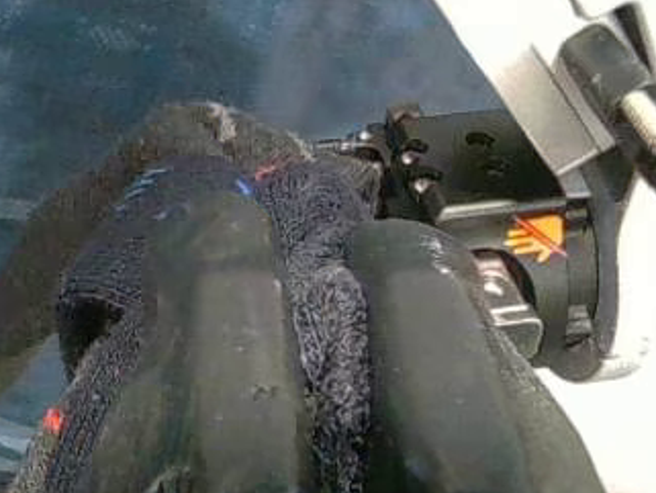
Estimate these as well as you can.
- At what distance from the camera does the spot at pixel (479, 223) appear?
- I'd say 16.0 cm.
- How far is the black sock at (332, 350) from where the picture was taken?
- About 7.0 cm from the camera.
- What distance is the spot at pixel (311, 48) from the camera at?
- Roughly 34.2 cm.
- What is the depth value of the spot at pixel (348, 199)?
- That's 11.2 cm.
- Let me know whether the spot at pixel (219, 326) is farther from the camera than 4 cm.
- yes
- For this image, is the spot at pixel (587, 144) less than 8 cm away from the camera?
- no
